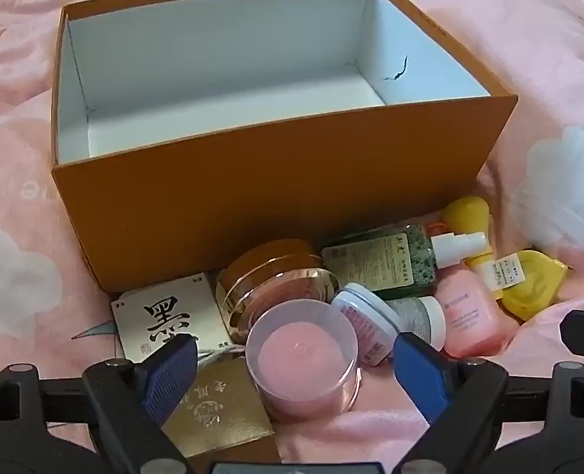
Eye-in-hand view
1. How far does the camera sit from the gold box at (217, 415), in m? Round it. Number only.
0.20
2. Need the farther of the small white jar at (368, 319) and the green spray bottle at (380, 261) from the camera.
green spray bottle
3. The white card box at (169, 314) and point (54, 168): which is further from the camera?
white card box at (169, 314)
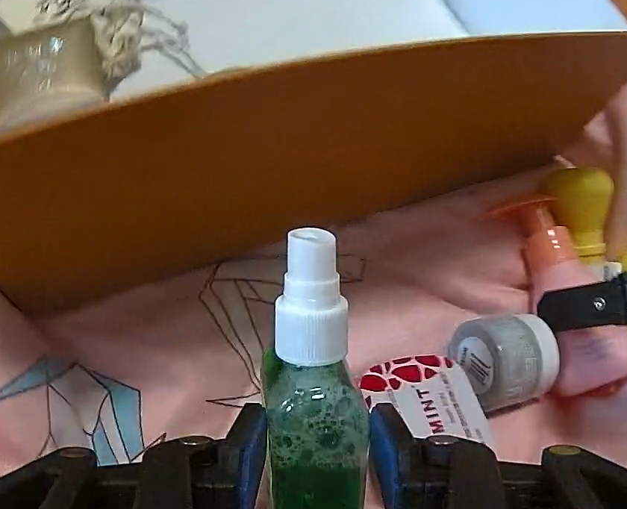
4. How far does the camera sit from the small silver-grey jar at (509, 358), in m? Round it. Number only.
0.21
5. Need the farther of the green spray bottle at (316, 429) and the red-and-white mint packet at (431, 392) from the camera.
red-and-white mint packet
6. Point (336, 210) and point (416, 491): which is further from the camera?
point (336, 210)
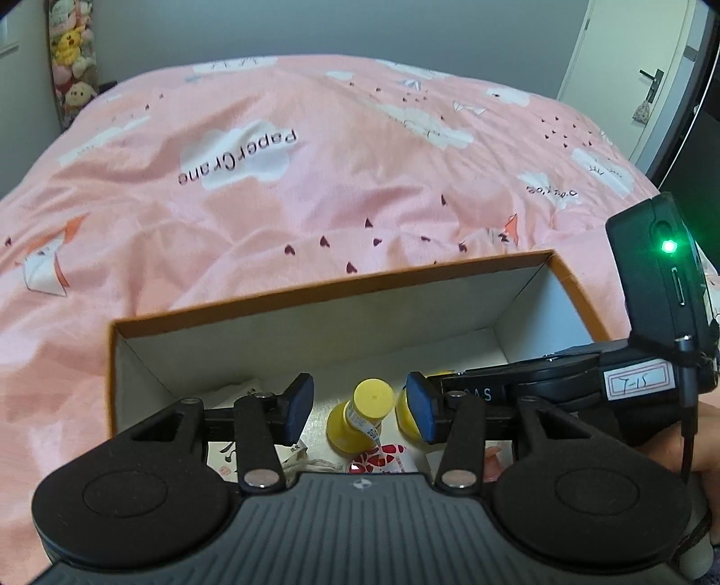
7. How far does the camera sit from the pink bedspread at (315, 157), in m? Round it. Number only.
0.38
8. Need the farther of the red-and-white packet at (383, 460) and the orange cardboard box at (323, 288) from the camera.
red-and-white packet
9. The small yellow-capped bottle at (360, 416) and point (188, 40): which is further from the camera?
point (188, 40)
